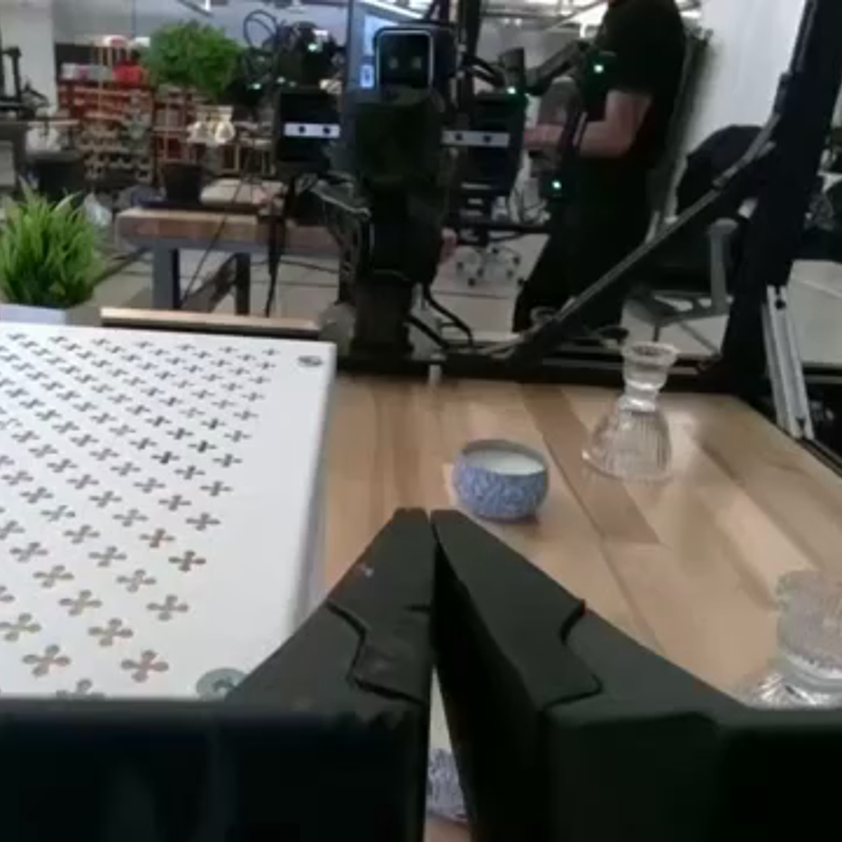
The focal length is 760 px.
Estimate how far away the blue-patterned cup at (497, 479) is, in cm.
47.9
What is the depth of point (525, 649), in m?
0.067
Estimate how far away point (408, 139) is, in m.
0.536
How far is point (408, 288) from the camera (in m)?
0.740
